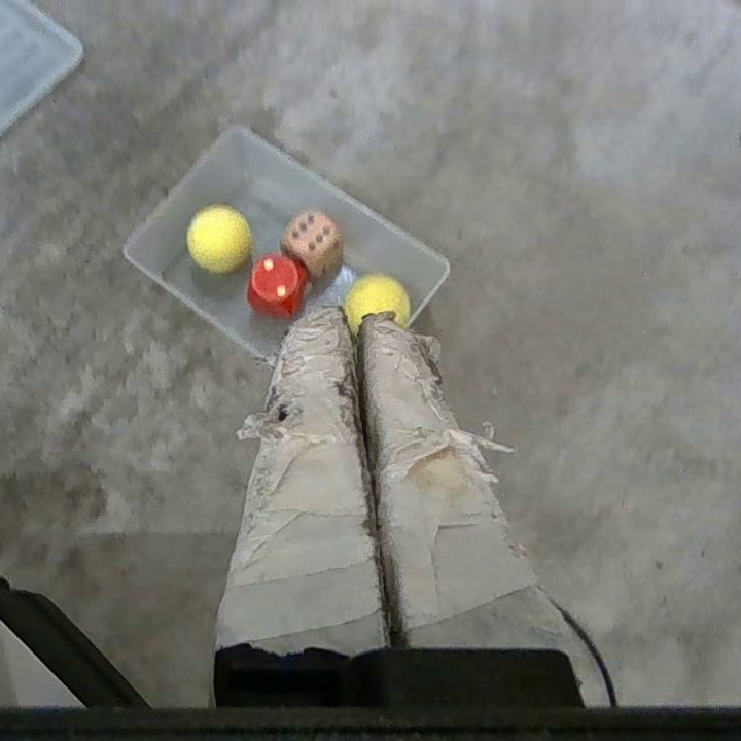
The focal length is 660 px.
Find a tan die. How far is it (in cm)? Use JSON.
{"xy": [314, 240], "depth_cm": 64.6}
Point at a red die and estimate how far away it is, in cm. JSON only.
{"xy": [277, 284], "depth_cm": 63.5}
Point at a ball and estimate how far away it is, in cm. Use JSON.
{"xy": [217, 230], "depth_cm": 65.0}
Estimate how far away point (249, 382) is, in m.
0.667
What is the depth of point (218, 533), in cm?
63.1
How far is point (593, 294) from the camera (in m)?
0.668
